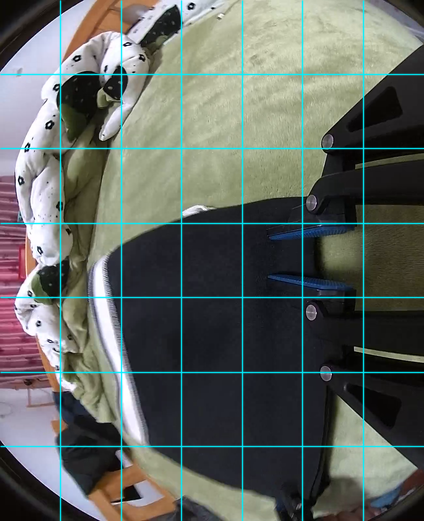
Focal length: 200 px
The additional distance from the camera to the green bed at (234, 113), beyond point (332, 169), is 4 inches.
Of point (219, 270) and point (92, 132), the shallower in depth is point (219, 270).
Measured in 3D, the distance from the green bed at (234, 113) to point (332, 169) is 6 inches.
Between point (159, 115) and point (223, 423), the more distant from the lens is point (159, 115).
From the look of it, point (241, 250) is 5 inches from the camera.
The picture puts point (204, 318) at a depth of 6 inches.
